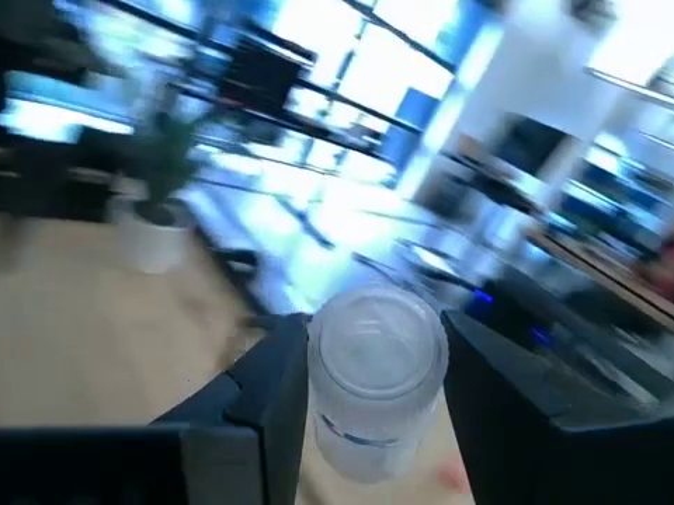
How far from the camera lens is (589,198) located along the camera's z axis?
12.518ft

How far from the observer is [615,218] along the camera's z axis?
145.53 inches

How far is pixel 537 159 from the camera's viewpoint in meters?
3.907

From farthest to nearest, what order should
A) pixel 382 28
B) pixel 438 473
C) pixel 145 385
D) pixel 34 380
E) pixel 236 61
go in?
pixel 382 28 > pixel 236 61 > pixel 145 385 > pixel 34 380 > pixel 438 473

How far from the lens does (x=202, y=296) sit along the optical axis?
648mm

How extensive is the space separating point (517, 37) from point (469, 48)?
1.396 feet

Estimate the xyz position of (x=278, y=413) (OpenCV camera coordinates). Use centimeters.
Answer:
(-0.9, 2.4, 6.9)

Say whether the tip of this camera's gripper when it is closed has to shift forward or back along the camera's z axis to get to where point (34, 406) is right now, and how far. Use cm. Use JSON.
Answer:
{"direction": "forward", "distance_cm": 27.9}

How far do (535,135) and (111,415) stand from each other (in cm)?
413.7

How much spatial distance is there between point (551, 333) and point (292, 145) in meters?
2.481

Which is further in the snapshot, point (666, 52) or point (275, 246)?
point (666, 52)

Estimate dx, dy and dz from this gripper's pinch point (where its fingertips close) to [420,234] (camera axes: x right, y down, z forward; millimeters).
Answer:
(799, -189, 4326)

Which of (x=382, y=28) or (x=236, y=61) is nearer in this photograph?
(x=236, y=61)

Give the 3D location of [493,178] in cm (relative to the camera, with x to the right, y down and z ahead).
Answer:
(139.4, -65.7, 406.9)

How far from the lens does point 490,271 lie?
3.481 metres

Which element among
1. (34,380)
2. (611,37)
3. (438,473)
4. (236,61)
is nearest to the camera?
(438,473)

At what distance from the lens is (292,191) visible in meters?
4.076

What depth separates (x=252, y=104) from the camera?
3.144 m

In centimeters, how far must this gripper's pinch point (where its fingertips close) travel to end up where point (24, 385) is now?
42.3

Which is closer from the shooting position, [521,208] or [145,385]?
[145,385]

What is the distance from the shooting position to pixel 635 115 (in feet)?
12.924

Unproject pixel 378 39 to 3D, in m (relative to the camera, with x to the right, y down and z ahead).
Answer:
(0.337, -1.738, 3.714)

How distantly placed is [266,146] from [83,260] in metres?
3.389

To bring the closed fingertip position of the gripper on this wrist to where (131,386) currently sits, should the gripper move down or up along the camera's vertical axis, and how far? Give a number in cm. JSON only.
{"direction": "down", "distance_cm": 11.7}

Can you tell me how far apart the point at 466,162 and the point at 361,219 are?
1.102 meters

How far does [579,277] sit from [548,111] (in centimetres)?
180.2

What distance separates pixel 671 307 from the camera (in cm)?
288.1
